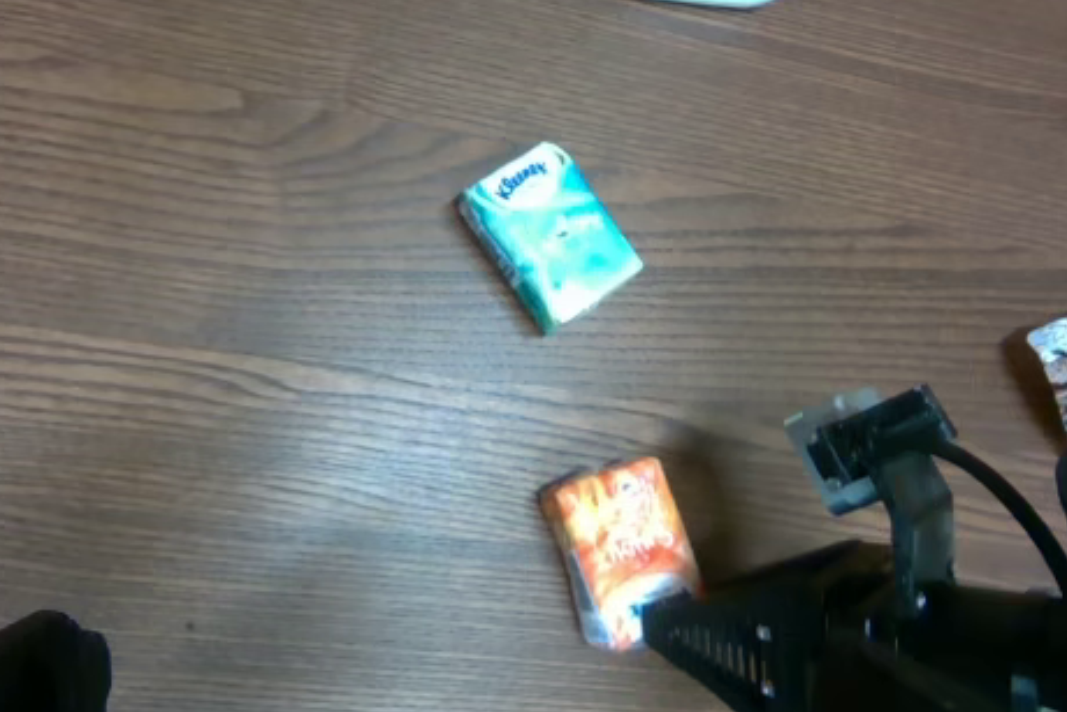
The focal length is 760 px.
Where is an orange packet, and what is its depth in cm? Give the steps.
Position in the image: (613, 516)
Endpoints: (568, 573), (685, 534)
Size in pixels = √((685 − 568)² + (573 − 534)²) = 123 px
Real size ≈ 5.4 cm
Depth = focal length × real size ÷ size in pixels = 760 × 5.4 ÷ 123 = 33.4 cm
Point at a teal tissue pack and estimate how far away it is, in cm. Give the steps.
Position in the image: (534, 214)
Endpoints: (504, 167), (595, 302)
Size in pixels = √((595 − 504)² + (302 − 167)²) = 163 px
Real size ≈ 7.3 cm
Depth = focal length × real size ÷ size in pixels = 760 × 7.3 ÷ 163 = 34.0 cm
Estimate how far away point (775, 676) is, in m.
0.27
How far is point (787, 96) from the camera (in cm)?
41.0
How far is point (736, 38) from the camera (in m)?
0.41
